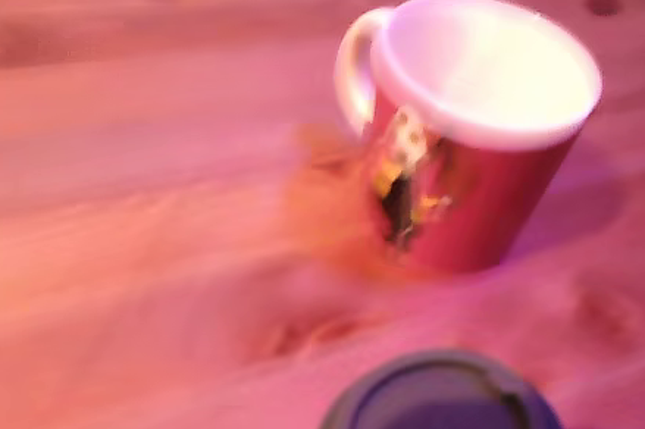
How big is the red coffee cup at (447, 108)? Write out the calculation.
True span: about 10.2 cm
Edges: (377, 227), (509, 4)
Apparent span = sqrt((509 - 377)^2 + (227 - 4)^2) = 259 px
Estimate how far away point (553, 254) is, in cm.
30.1
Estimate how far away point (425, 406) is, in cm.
9.0
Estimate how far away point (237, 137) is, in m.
0.306
